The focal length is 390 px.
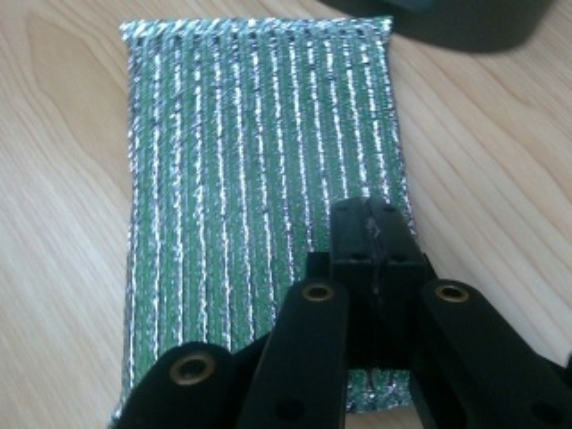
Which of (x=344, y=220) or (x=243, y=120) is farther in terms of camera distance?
(x=243, y=120)

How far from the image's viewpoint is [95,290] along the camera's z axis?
0.125 metres

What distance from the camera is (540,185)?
131 mm

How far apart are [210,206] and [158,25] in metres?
0.077

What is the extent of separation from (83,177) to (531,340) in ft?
0.512

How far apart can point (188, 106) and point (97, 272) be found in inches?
2.50

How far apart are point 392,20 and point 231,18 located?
0.206 feet

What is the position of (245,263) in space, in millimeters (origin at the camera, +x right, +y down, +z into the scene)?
(-12, 16, 125)

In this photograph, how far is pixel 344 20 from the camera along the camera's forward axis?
0.496ft

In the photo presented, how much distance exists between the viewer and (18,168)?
13.9 centimetres

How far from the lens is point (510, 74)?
0.477 ft

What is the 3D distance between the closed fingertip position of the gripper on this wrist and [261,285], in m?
0.031

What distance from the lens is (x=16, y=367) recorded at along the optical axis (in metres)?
0.119

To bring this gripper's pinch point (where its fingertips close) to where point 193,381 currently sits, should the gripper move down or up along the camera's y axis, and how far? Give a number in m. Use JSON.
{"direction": "down", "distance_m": 0.017}

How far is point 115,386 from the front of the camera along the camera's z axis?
116 millimetres

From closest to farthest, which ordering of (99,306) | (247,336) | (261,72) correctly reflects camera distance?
(247,336)
(99,306)
(261,72)

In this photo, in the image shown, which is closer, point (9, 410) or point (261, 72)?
point (9, 410)

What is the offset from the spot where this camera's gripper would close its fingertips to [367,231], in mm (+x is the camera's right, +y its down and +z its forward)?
(0, -2, -21)

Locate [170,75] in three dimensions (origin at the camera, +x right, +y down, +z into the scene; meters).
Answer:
(-0.042, -0.051, 0.146)

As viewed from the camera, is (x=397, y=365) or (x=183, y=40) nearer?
(x=397, y=365)

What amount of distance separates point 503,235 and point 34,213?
0.155 meters

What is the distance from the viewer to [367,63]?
146 millimetres

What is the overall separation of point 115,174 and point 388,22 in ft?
0.382

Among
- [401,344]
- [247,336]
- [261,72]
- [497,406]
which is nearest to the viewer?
[497,406]

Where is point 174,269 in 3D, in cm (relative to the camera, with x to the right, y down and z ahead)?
(-3.5, 1.7, 12.5)

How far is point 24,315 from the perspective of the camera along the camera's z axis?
0.405 ft

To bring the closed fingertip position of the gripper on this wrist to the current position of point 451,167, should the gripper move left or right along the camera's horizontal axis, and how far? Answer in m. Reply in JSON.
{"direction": "right", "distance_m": 0.040}
